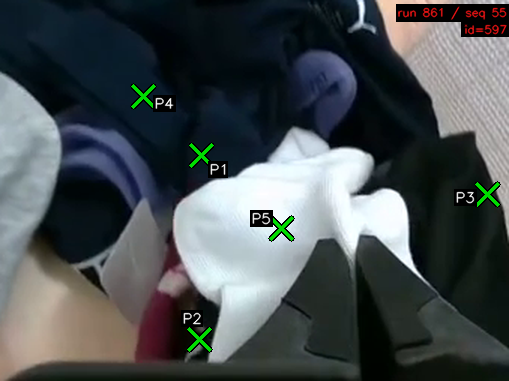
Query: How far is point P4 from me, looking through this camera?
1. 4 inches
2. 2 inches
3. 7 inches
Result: 3
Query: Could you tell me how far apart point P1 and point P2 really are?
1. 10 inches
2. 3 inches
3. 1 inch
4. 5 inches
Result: 2
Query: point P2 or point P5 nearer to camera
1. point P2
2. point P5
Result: 2
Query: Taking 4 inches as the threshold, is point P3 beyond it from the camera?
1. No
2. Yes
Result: 2
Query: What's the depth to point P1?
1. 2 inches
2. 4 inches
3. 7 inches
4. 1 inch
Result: 3
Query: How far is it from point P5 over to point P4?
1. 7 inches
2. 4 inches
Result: 2
